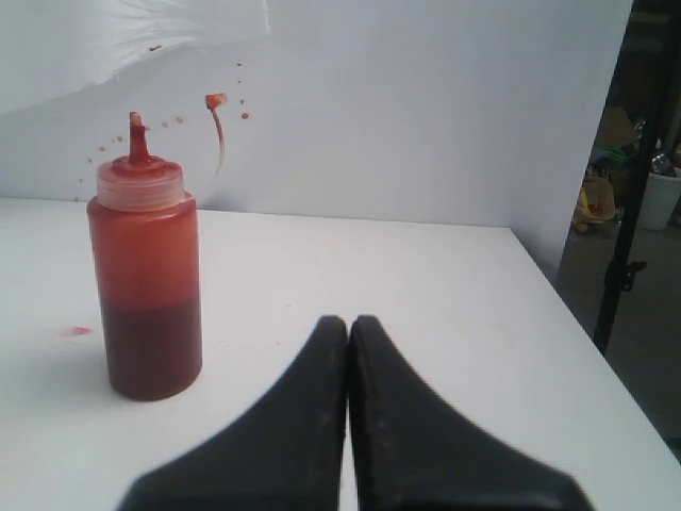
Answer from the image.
Prompt: The spot at pixel (444, 364) from the bottle at (144, 281), distance?
a. 26 centimeters
b. 40 centimeters
Response: a.

Prompt: i need the depth for the bottle at (144, 281)
a. 36 centimeters
b. 22 centimeters
Response: a.

Prompt: Which is further off, the spot at pixel (666, 169) or the spot at pixel (444, 364)?
a. the spot at pixel (666, 169)
b. the spot at pixel (444, 364)
Response: a.

